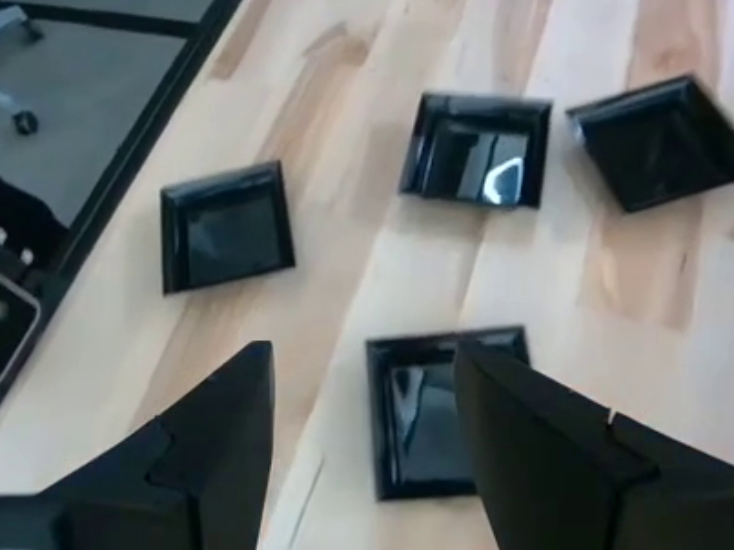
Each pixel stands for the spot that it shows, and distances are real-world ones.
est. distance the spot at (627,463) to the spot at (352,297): 21 cm
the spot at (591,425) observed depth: 8 cm
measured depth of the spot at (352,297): 27 cm
